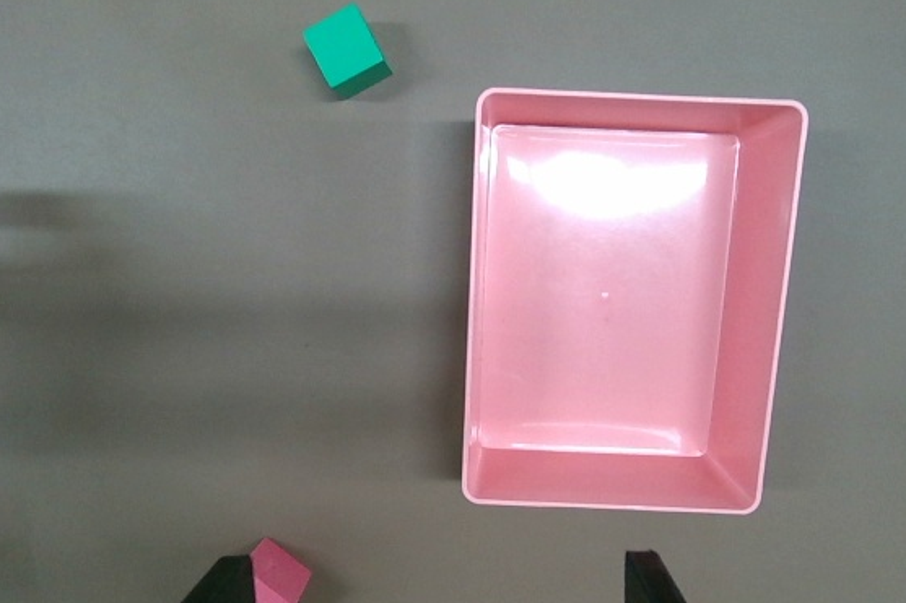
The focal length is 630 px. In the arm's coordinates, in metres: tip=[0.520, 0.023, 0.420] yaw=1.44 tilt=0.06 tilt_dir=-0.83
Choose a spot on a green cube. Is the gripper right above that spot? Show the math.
Green cube: at (342, 44)
Where the gripper would land: (484, 321)
Offset right in the picture: about -0.107 m
Offset up in the picture: about 0.230 m
Picture right, in the arm's axes = (cos(yaw), sin(yaw)) = (cos(1.44), sin(1.44)) = (0.130, 0.991)
Picture up, in the arm's axes = (-sin(yaw), cos(yaw)) = (-0.991, 0.130)
Move = offset right * picture right + offset up * picture up = -0.107 * (0.130, 0.991) + 0.230 * (-0.991, 0.130) = (-0.242, -0.076) m
Target = tip + move = (0.520, 0.023) + (-0.242, -0.076) = (0.278, -0.053) m
Distance to move = sqrt((-0.242)^2 + (-0.076)^2) = 0.254 m
Lined up (within 0.02 m)? 0.254 >= 0.02, so no
